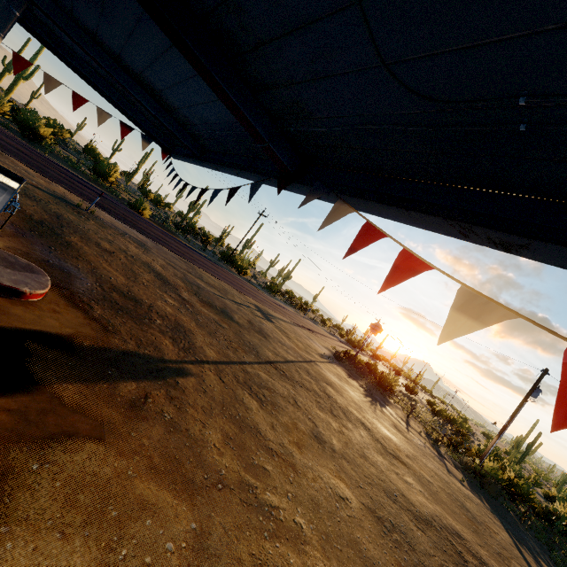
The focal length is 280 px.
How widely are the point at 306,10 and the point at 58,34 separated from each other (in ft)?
23.2

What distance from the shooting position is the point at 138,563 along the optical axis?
8.98 ft

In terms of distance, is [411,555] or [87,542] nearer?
[87,542]

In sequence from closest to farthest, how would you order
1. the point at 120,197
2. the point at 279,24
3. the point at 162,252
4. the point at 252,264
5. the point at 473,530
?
the point at 279,24, the point at 473,530, the point at 162,252, the point at 120,197, the point at 252,264

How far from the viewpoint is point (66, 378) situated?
4176 mm

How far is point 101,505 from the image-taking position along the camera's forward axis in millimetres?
2996

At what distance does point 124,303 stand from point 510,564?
46.1 feet

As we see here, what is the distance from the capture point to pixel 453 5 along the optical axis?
1.18 metres

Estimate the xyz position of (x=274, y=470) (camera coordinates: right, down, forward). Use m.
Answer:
(-0.18, 3.56, 5.38)

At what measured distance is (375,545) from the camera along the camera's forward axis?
5379mm

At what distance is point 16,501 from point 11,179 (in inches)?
179

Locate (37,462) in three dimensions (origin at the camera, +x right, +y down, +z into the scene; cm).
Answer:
(-259, 188, 298)

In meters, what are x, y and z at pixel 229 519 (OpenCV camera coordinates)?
(-0.72, 3.18, 3.82)

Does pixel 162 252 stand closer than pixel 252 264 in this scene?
Yes

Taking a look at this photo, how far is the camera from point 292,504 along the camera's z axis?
16.1 feet

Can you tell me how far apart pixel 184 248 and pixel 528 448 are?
5183 centimetres

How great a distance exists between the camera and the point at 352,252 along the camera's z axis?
230cm

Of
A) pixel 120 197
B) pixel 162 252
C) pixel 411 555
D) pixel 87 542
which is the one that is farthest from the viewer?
pixel 120 197

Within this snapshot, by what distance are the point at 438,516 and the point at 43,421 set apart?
1038 cm

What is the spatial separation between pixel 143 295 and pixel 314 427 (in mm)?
6580

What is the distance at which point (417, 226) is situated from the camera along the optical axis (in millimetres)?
2350

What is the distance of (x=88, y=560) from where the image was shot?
253cm

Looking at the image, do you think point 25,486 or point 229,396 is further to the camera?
point 229,396
